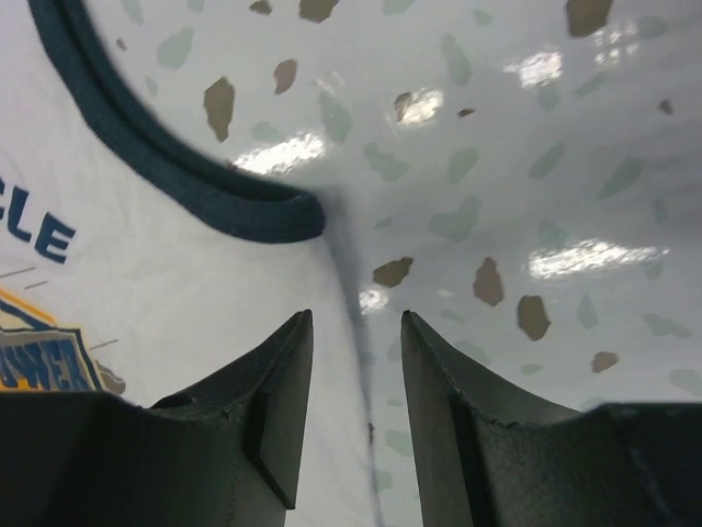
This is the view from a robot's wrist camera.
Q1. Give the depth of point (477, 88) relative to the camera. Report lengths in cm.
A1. 15.3 cm

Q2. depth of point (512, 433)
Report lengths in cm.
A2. 4.3 cm

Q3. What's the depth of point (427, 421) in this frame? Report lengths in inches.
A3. 3.7 in

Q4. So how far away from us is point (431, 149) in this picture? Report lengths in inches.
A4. 6.5 in

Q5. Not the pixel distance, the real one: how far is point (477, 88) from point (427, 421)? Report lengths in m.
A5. 0.117 m

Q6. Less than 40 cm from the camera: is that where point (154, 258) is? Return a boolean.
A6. true

